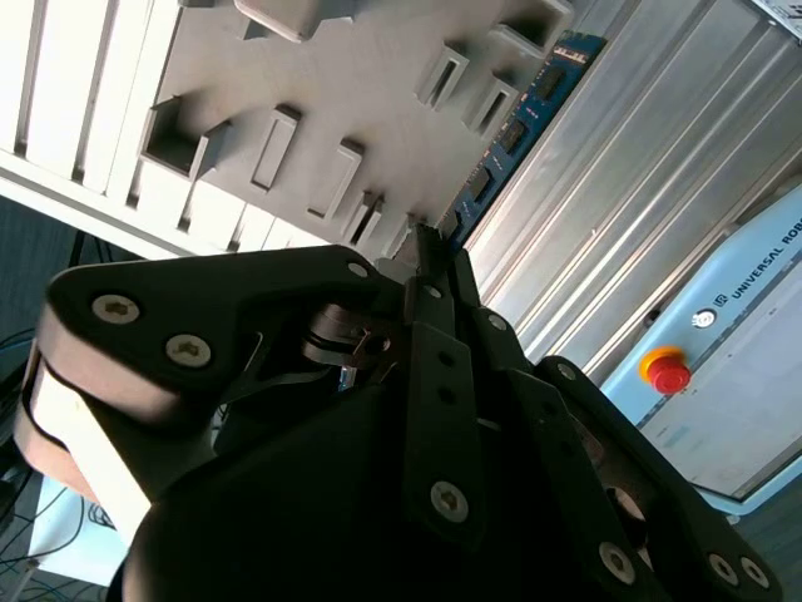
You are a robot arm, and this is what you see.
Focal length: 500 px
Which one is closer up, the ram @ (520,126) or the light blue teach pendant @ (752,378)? The ram.
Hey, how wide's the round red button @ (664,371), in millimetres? Approx. 26 mm.
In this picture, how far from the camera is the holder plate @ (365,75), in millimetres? Approx. 315 mm.
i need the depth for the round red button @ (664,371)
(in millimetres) Approx. 374 mm.
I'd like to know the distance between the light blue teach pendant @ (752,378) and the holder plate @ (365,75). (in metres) Approx. 0.391 m.
